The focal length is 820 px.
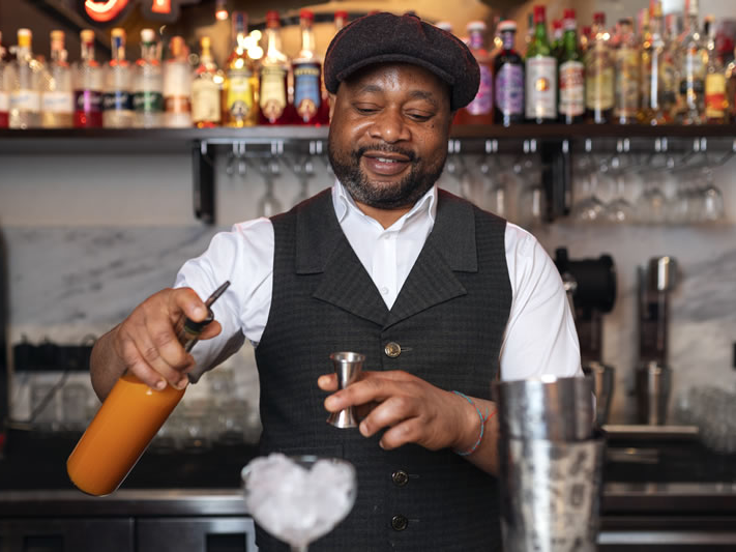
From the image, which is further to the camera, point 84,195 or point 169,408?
point 84,195

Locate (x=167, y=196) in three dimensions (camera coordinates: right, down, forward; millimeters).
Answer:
(-661, -262, 2717)

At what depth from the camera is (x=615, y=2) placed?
266 cm

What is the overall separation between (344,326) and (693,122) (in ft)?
4.89

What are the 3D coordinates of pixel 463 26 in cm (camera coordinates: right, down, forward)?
(31, -81, 265)

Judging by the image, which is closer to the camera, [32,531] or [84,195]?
[32,531]

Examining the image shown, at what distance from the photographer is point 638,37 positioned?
257 centimetres

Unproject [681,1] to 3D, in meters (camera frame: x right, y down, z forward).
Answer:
(1.01, -0.89, 2.63)

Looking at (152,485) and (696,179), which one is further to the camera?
(696,179)

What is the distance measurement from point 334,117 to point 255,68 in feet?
3.60

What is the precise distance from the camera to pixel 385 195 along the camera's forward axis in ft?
4.67

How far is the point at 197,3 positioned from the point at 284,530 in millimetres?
2282

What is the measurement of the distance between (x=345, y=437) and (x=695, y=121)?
5.18 ft

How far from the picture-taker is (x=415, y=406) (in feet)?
3.02

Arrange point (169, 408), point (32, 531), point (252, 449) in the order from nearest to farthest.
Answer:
1. point (169, 408)
2. point (32, 531)
3. point (252, 449)

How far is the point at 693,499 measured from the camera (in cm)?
203

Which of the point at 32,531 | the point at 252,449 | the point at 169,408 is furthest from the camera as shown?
the point at 252,449

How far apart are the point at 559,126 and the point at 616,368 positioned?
878 mm

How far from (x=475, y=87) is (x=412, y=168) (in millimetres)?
184

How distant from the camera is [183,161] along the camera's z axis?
107 inches

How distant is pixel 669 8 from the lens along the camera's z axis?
2.65 m

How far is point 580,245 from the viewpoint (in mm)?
2674

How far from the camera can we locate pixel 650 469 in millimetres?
2189
